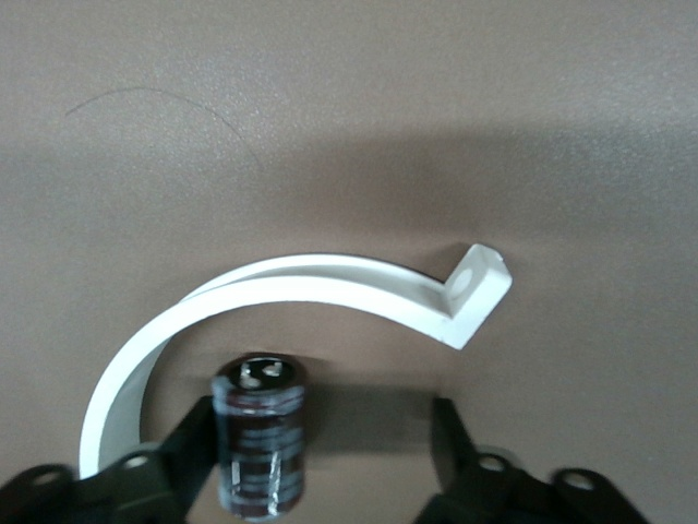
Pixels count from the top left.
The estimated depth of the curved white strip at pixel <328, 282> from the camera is 11.7 centimeters.
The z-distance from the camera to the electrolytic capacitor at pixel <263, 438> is 13.1 centimeters.
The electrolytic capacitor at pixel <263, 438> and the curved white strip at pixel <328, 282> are 5.5 centimeters apart.
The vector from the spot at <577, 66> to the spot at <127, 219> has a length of 14.8 centimeters.
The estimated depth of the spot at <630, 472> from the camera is 15.4 centimeters.
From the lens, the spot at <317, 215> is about 13.7 centimeters away.
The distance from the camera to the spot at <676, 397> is 14.5 centimeters.
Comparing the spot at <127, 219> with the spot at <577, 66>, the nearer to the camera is the spot at <577, 66>.
